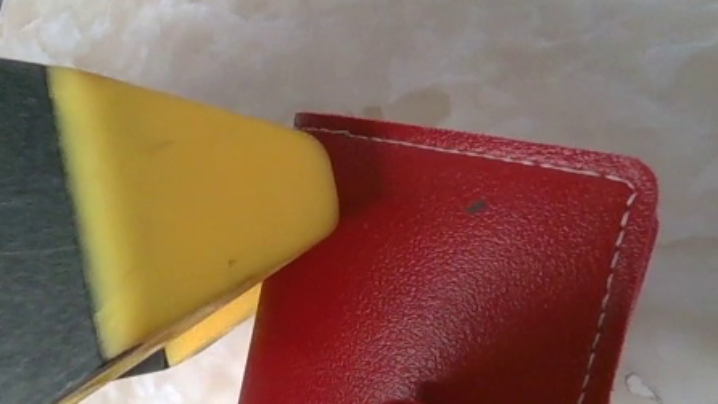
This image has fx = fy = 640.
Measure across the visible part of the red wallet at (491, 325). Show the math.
Physical size ≈ 6.1 cm
Edges: (263, 290), (621, 345)
Size in the image = √((621 − 263)² + (345 − 290)²) = 362 px
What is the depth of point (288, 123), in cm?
28.7
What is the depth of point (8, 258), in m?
0.071
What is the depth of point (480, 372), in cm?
9.5
